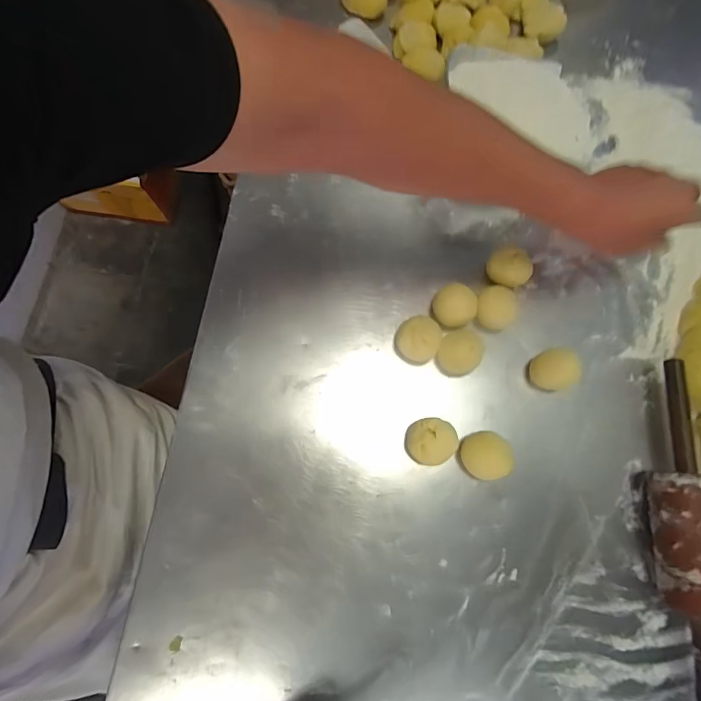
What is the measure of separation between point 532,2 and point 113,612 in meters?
0.903

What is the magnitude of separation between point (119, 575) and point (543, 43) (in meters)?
0.810

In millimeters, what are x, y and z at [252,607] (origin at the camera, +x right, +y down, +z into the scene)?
(-95, 249, 379)

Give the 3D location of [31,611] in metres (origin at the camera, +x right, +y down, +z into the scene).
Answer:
(-0.314, 0.257, 0.384)

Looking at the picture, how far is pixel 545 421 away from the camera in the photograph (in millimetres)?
413

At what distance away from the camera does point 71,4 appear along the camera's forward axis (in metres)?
0.152

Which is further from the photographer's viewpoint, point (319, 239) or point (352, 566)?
point (319, 239)

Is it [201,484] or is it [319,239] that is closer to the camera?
[201,484]

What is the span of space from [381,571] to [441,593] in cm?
6.0

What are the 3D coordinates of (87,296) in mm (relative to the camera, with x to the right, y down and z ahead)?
(-884, -180, 1312)

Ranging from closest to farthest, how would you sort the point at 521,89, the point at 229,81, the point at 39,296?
1. the point at 229,81
2. the point at 521,89
3. the point at 39,296

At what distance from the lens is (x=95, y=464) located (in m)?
0.416

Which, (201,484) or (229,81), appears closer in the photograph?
(229,81)

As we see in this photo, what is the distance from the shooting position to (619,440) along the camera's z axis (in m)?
0.403

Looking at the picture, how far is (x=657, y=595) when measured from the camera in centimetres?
36.6

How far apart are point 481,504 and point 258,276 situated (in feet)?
1.132

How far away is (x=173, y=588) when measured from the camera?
0.374 m

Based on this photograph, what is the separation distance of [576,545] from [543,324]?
22.5 cm

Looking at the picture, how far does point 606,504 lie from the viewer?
1.277 ft

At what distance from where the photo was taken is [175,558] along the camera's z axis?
37.8cm

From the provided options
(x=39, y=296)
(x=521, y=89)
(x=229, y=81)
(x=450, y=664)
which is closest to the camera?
(x=229, y=81)

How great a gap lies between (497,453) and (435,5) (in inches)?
22.42

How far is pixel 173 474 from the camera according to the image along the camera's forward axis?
1.282 feet
